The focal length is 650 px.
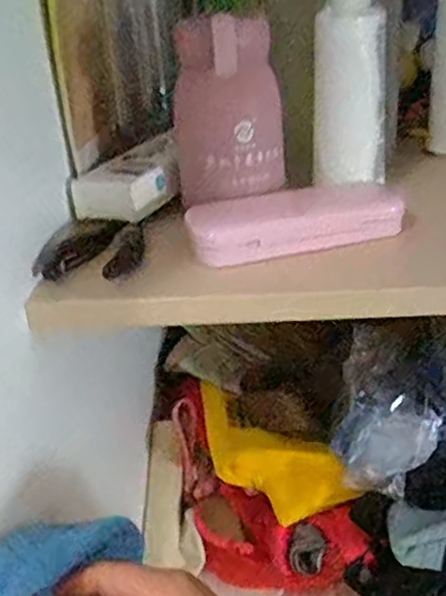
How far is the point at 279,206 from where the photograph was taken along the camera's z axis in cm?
43.5

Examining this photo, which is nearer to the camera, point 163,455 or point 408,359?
point 408,359

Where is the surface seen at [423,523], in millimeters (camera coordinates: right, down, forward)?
(175, 196, 561)

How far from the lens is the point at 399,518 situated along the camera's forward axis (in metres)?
0.564

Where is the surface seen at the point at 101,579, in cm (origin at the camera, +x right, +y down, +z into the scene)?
(-6.3, 14.7, 34.9)

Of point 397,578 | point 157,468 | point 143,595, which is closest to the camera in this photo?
point 143,595

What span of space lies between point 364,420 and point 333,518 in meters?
0.100

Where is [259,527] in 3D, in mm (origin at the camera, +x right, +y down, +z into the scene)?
(36, 226, 647)

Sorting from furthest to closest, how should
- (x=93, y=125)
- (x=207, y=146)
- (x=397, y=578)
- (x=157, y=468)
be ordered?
(x=157, y=468)
(x=397, y=578)
(x=93, y=125)
(x=207, y=146)

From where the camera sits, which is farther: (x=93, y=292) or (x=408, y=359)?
(x=408, y=359)

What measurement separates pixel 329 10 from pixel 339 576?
1.615 feet

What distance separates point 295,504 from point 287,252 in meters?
0.293

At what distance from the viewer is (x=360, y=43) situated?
1.447 feet

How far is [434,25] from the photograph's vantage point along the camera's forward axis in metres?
0.547

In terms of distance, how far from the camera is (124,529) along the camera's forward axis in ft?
1.297

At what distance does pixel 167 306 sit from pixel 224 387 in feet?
1.147

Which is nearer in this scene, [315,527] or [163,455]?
[315,527]

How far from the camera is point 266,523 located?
2.119ft

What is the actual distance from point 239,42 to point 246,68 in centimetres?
1.8

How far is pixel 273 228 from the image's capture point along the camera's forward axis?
414 mm

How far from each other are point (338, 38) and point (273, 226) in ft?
0.480

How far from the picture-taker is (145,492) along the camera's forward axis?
0.689 meters

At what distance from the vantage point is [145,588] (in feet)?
1.131
